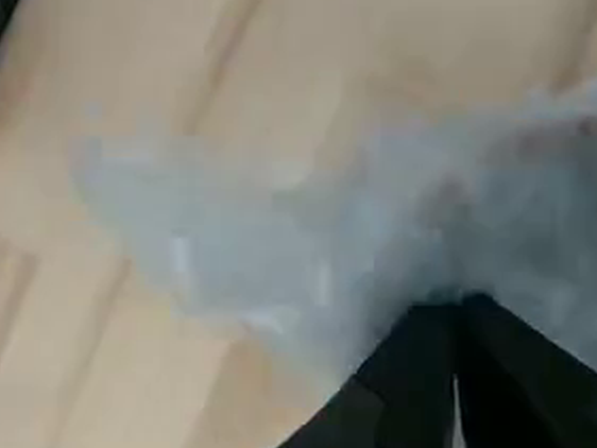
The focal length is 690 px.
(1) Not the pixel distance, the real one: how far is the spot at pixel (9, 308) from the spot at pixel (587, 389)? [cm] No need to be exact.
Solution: 15 cm
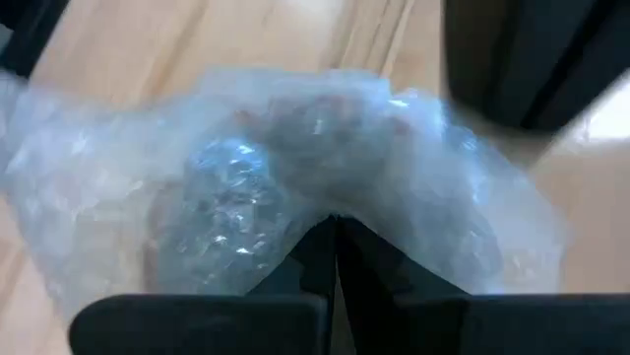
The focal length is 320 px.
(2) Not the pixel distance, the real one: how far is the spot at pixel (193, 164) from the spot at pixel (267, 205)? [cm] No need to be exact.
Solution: 3 cm
